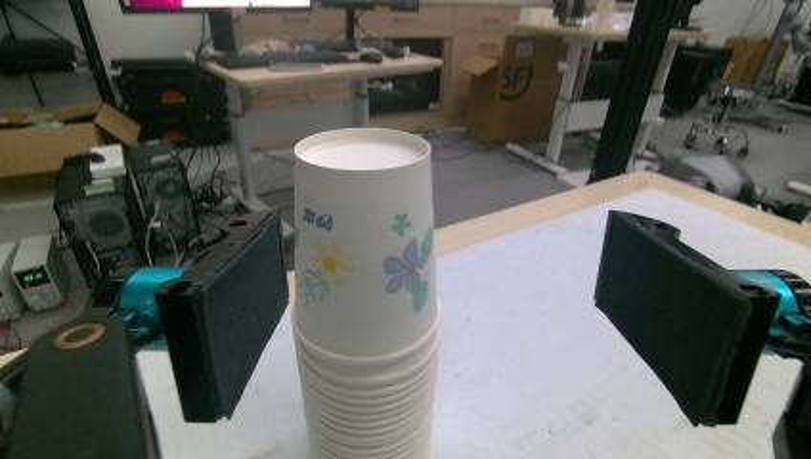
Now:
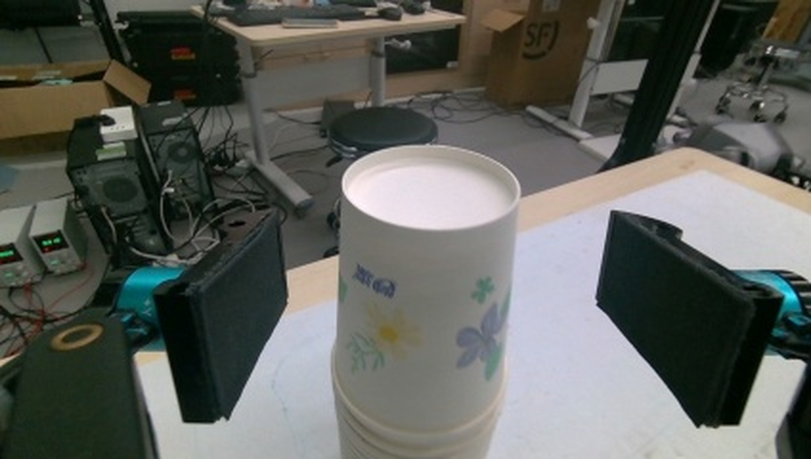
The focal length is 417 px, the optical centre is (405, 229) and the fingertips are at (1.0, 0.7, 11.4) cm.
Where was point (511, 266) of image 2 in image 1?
[427, 209]
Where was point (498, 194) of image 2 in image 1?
[415, 154]
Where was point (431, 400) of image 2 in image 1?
[368, 324]
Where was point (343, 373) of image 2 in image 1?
[299, 313]
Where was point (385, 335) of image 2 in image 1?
[327, 265]
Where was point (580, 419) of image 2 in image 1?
[529, 394]
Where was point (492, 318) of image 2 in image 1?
[413, 252]
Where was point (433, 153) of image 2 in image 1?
[372, 135]
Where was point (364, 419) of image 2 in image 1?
[315, 350]
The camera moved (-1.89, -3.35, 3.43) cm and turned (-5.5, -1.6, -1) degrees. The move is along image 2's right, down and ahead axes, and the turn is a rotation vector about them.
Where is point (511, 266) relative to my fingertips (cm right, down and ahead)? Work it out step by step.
Match in image 1: (427, 209)
Lens distortion: small
Without the rotation = (427, 209) rotated by (5.5, 1.6, 1) degrees = (440, 169)
Disparity in y = 169 − 266 = -97 px
Pixels from centre = 169 − 229 = -60 px
Depth = (focal length × move down − pixels from centre × move ahead) / disparity = (417 × (-3.35) − (-60) × 3.43) / (-97) = (-1396.95 − (-205.8)) / (-97) = -1191.15 / (-97) = 12.3 cm
Right of the camera = (x − centre x) × depth / focal length = (511 − 405) × 12.3 / 417 = 3.1 cm
Down from the camera = (y − centre y) × depth / focal length = (266 − 229) × 12.3 / 417 = 1.1 cm
From the fingertips = (right, down, depth) − fingertips = (3.1, 1.1, 12.3) − (1.0, 0.7, 11.4) = (2.1, 0.4, 0.9) cm
Between the fingers? maybe
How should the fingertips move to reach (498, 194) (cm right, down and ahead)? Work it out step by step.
Match in image 1: (415, 154)
Lens distortion: small
Without the rotation = (415, 154) rotated by (5.5, 1.6, 1) degrees = (429, 112)
Disparity in y = 112 − 194 = -82 px
Pixels from centre = 112 − 229 = -117 px
Depth = (focal length × move down − pixels from centre × move ahead) / disparity = (417 × (-3.35) − (-117) × 3.43) / (-82) = (-1396.95 − (-401.31)) / (-82) = -995.64 / (-82) = 12.1 cm
Right of the camera = (x − centre x) × depth / focal length = (498 − 405) × 12.1 / 417 = 2.7 cm
Down from the camera = (y − centre y) × depth / focal length = (194 − 229) × 12.1 / 417 = -1.0 cm
From the fingertips = (right, down, depth) − fingertips = (2.7, -1.0, 12.1) − (1.0, 0.7, 11.4) = (1.7, -1.7, 0.7) cm
Between the fingers? maybe
